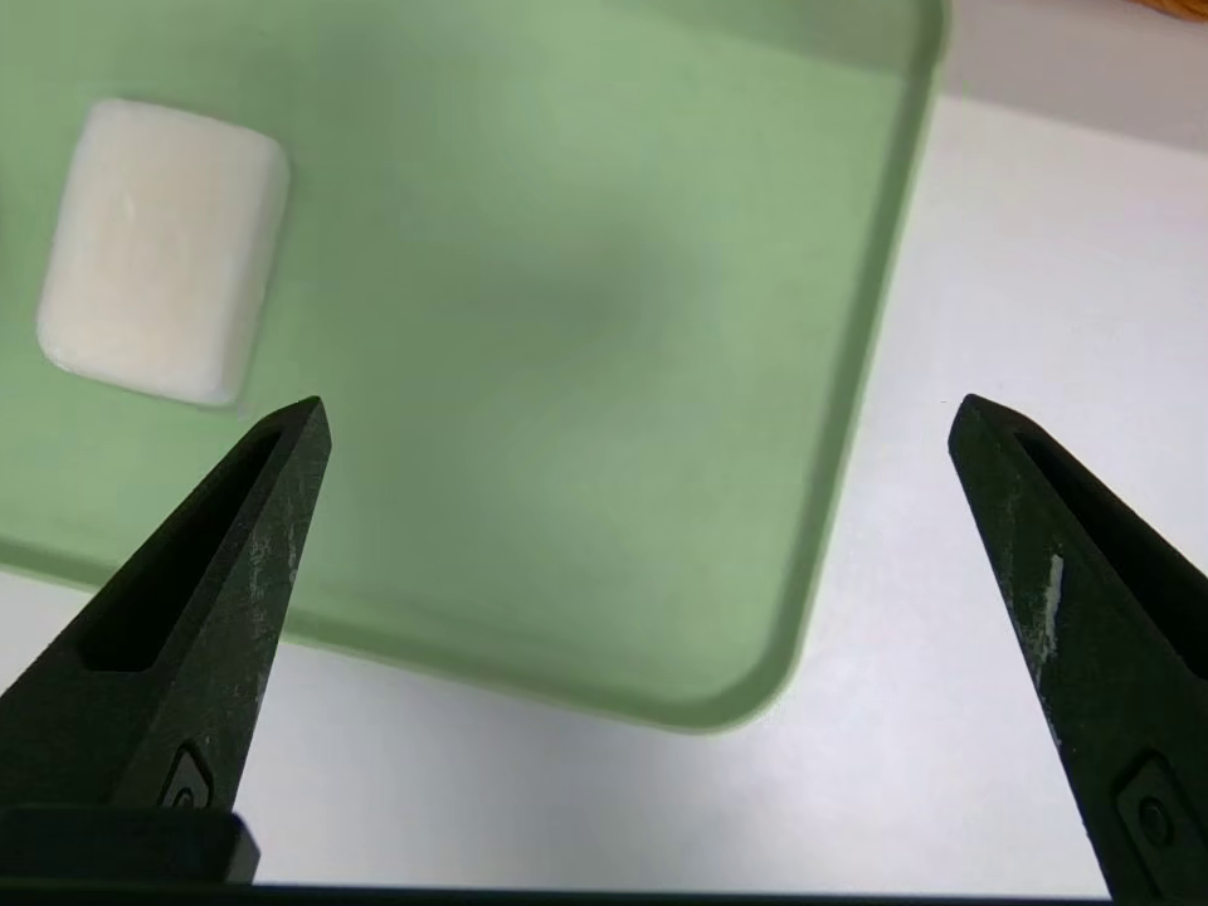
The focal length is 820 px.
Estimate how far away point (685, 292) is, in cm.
27.1
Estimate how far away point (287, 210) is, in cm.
27.4
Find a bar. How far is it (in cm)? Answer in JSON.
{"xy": [160, 249], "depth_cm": 24.7}
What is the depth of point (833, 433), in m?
0.271
